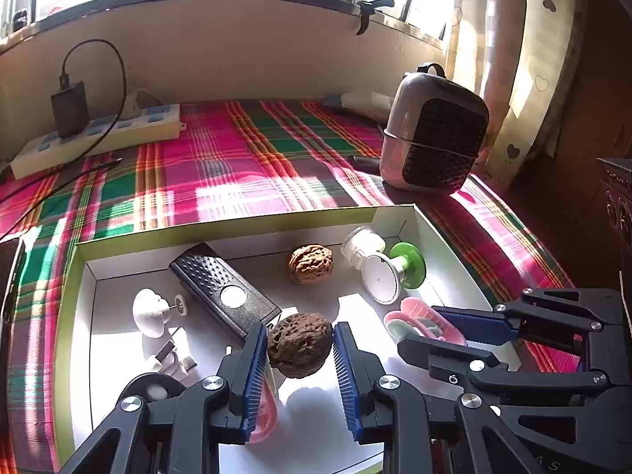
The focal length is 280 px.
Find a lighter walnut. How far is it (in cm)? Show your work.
Pixel: (311, 264)
Opposite edges: (287, 267), (333, 261)
Size in pixels = √((333 - 287)² + (267 - 261)²) = 46 px
Actual size ≈ 2.8 cm
Depth = focal length × actual size / size in pixels = 280 × 2.8 / 46 = 17.0 cm
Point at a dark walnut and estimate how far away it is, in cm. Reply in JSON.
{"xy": [299, 351], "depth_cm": 10.4}
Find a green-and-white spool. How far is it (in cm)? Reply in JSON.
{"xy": [394, 269], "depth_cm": 15.5}
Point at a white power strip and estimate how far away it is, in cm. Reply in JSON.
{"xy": [138, 130], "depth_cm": 25.9}
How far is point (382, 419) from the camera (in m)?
0.066
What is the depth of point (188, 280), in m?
0.139
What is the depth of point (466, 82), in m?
0.369
